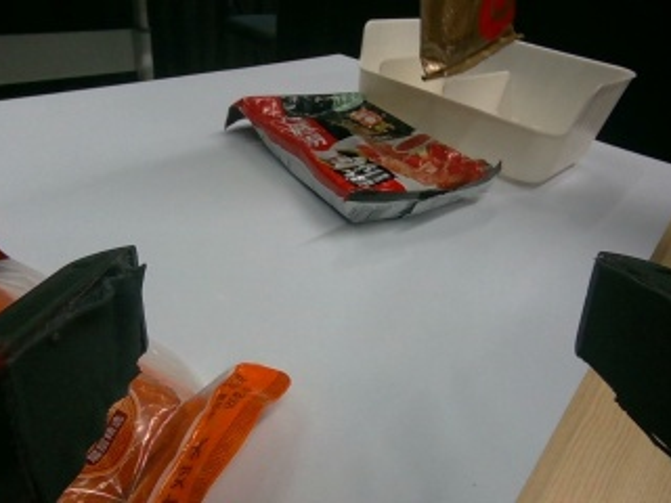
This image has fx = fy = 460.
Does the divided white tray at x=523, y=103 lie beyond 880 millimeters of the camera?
No

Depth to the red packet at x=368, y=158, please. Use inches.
Roughly 12.9 inches from the viewpoint.

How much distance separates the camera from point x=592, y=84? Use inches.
I'd say 17.7 inches.

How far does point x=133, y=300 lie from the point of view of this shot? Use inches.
Estimated at 3.1 inches.

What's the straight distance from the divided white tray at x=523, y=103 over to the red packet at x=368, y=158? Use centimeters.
Around 26.3 centimeters.

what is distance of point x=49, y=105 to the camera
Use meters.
The depth is 0.413 meters.

